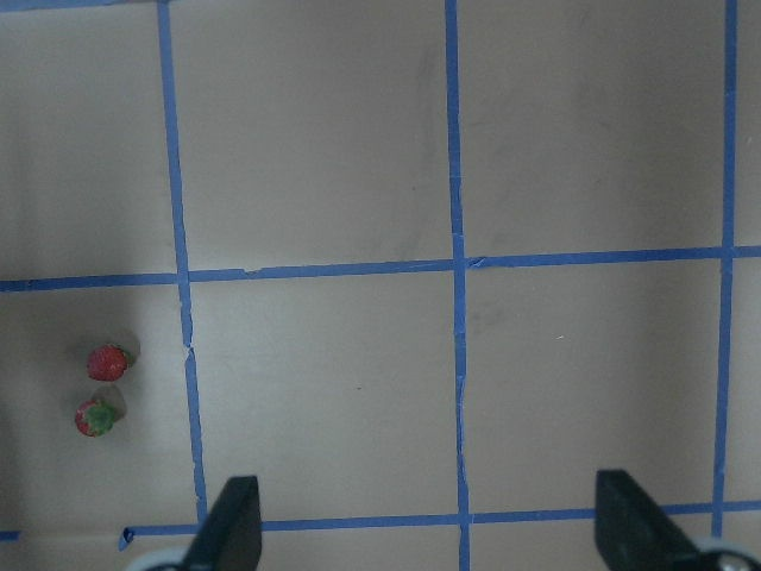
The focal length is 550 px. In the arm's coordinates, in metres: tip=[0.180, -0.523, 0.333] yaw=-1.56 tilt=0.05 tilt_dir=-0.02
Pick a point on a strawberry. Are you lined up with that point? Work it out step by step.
Strawberry: pixel (109, 362)
Spot straight below the gripper: (399, 333)
Error right in the picture ≈ -0.246 m
Error up in the picture ≈ -0.015 m
Picture right, in the arm's axes = (cos(yaw), sin(yaw)) = (cos(-1.56), sin(-1.56)) = (0.011, -1.000)
Picture up, in the arm's axes = (-sin(yaw), cos(yaw)) = (1.000, 0.011)
Move = error right × picture right + error up × picture up = -0.246 × (0.011, -1.000) + (-0.015) × (1.000, 0.011) = (-0.018, 0.246) m
Goal = tip + move = (0.180, -0.523) + (-0.018, 0.246) = (0.162, -0.277) m
Length of the move = √((-0.018)² + 0.246²) = 0.247 m
Lined up (within 0.02 m)? 0.247 ≥ 0.02, so no
